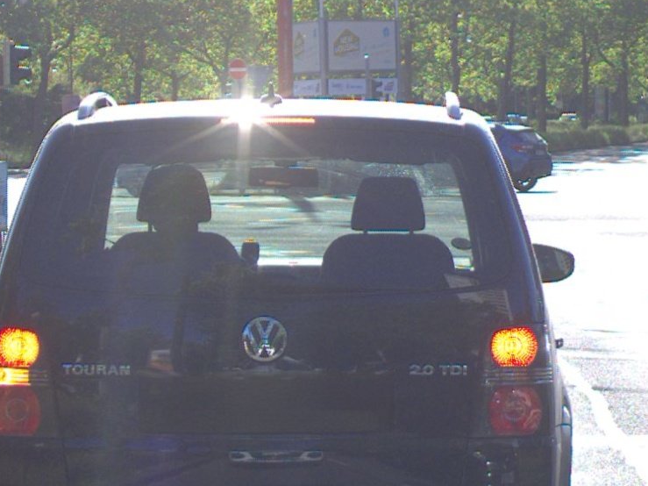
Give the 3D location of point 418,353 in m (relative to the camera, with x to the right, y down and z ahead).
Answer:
(0.25, 0.29, 8.02)

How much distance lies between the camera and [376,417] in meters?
8.03

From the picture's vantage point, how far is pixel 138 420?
807 centimetres

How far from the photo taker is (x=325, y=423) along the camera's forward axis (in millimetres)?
8045

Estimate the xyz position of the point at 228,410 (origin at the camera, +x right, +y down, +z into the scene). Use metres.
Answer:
(-0.26, 0.45, 8.09)

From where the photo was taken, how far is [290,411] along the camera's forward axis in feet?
26.5

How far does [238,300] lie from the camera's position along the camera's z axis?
9810 mm

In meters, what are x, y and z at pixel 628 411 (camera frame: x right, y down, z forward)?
(1.69, 0.93, 16.69)

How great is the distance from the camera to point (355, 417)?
317 inches

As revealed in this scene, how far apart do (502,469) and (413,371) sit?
351 millimetres

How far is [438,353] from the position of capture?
26.4 ft

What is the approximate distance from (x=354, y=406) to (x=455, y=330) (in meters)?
0.35

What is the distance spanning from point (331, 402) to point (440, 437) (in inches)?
12.6

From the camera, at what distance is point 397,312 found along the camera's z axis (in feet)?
26.3

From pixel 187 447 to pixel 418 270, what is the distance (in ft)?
2.54

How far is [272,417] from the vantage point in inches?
316
